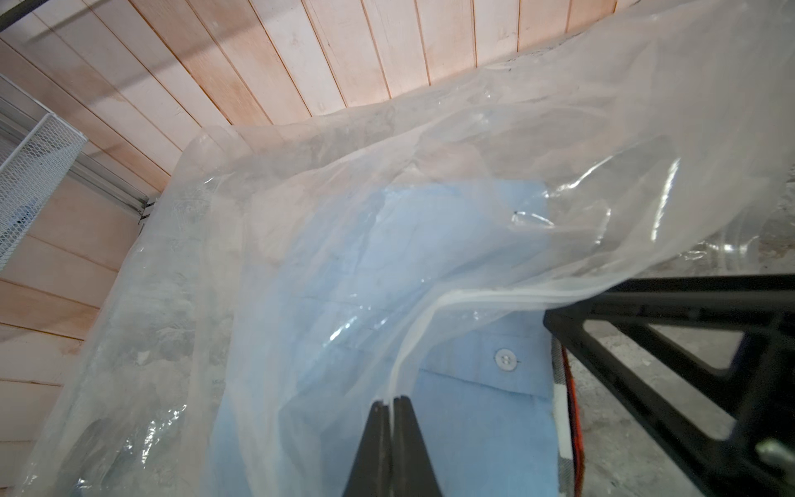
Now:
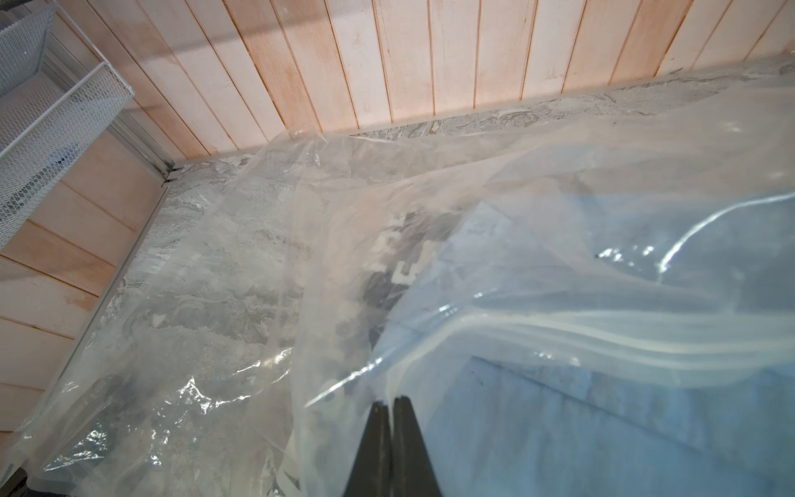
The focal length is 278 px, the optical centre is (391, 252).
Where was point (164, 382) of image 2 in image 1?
[153, 417]
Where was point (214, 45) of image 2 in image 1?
[155, 74]
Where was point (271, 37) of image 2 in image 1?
[208, 55]
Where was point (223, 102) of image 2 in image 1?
[179, 129]
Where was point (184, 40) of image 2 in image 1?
[125, 75]
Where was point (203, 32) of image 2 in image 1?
[141, 63]
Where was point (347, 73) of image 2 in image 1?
[293, 76]
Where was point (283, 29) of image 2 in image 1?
[218, 44]
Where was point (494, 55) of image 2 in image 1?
[438, 26]
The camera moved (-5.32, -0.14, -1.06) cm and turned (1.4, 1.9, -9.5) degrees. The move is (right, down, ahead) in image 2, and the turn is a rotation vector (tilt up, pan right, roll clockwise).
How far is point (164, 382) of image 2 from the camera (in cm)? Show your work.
In image 1: (153, 417)
Lens distortion: small, but non-square pixels can throw off triangulation
Depth by eye ≈ 31.9 cm
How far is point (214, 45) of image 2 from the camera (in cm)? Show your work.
In image 1: (155, 74)
Lens distortion: small, but non-square pixels can throw off triangulation
Depth by eye ≈ 42.3 cm
